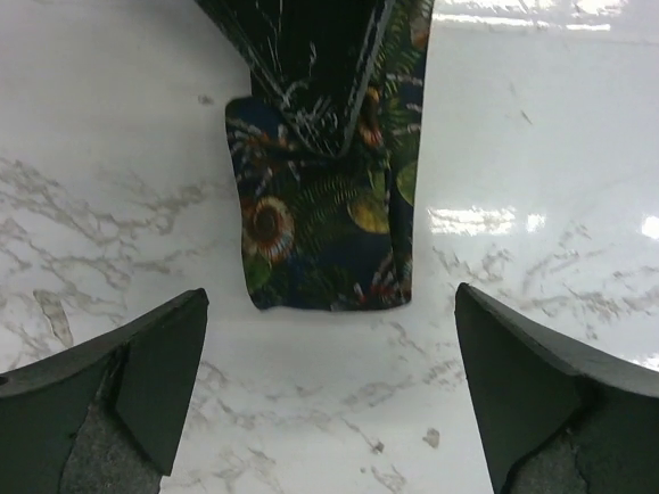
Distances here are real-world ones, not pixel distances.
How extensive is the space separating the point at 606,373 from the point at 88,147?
0.166 metres

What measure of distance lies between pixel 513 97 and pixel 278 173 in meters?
0.087

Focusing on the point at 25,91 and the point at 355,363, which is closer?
the point at 25,91

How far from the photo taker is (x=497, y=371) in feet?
0.368

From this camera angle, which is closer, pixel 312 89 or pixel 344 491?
pixel 312 89

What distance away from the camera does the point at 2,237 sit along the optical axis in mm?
167

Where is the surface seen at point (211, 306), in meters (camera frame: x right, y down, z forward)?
(-0.047, 0.024, 0.178)

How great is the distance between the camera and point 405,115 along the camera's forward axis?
151mm

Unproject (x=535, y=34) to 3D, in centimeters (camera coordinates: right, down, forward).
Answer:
(6.9, -7.1, 14.7)

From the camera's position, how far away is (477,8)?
0.144 metres

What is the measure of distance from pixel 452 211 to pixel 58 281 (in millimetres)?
154

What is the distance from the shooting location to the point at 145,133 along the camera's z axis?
15.6 cm

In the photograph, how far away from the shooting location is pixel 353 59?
4.55 inches

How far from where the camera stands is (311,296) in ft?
0.460

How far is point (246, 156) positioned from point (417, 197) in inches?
2.56

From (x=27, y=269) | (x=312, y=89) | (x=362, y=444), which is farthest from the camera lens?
(x=362, y=444)

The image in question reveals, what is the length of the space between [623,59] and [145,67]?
0.532ft

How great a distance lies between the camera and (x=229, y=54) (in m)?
0.148

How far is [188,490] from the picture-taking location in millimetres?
209

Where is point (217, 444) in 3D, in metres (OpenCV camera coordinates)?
(-0.050, 0.088, 0.201)

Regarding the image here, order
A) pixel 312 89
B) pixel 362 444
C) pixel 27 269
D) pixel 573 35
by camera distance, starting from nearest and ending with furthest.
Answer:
pixel 312 89 → pixel 573 35 → pixel 27 269 → pixel 362 444

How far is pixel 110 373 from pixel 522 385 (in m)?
0.086

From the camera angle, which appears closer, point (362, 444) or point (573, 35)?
point (573, 35)
